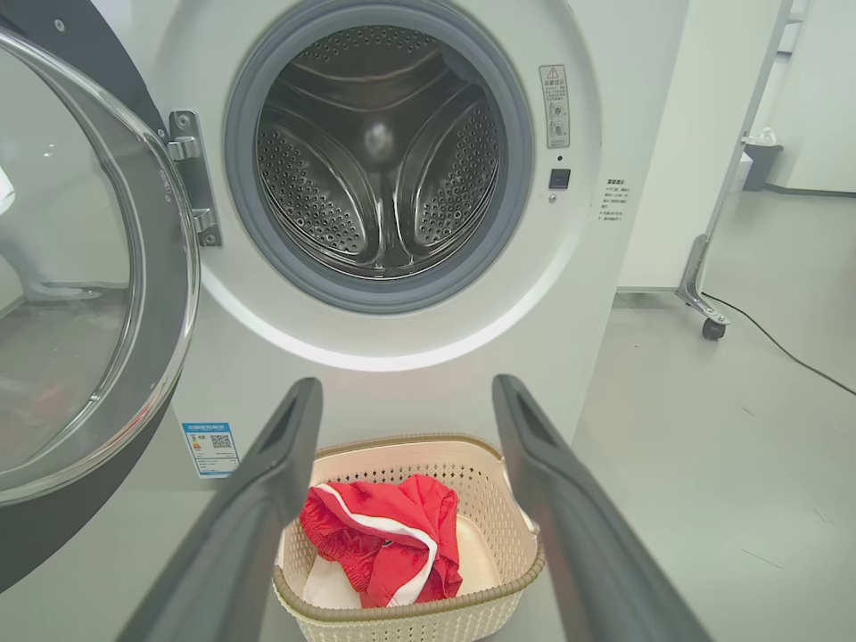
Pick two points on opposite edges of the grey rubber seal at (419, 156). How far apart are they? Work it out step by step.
Real size ≈ 31.3 cm
Endpoints: (225, 156), (533, 156)
Size in pixels = 533 − 225 = 308 px
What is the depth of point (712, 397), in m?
0.858
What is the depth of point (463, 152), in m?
0.748
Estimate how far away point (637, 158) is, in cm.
43.9
